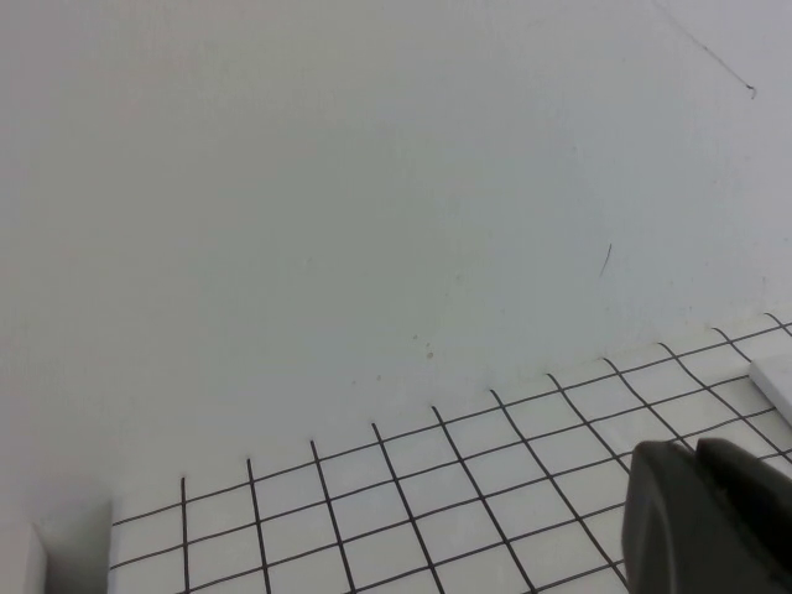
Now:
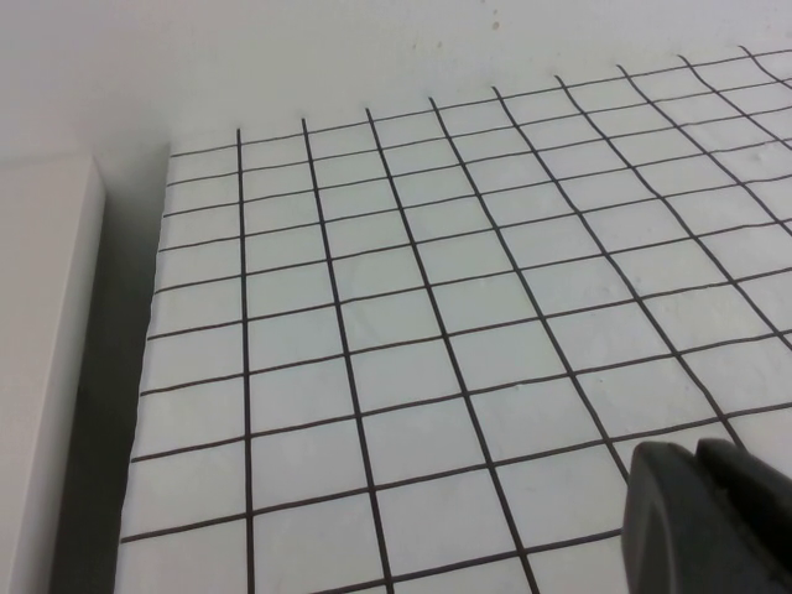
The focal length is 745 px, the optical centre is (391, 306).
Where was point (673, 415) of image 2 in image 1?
out of view
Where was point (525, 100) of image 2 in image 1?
[467, 421]
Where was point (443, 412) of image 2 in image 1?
out of view
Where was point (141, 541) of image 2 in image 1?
out of view
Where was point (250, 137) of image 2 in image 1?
[193, 485]
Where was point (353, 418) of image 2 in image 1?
out of view
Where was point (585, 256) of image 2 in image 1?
out of view
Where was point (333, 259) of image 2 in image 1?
out of view
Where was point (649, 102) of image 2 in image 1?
[586, 419]
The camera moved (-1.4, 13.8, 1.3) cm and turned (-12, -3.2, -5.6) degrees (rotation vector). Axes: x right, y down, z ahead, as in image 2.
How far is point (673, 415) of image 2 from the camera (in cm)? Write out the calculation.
Same point in image 1: out of view, so can't triangulate
Depth ≈ 33.8 cm
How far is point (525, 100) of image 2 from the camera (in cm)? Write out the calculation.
Same point in image 1: (467, 421)
Lens distortion: small
Without the rotation = (467, 421) rotated by (12, 3.2, 5.6) degrees = (504, 273)
Shift in y = 273 - 100 = 173 px
Pixels from centre = 273 - 306 = -33 px
Depth = (focal length · move down - pixels from centre · move ahead) / shift = (745 · 13.8 - (-33) · 1.3) / 173 = (10281 - (-42.9)) / 173 = 10323.9 / 173 = 59.7 cm
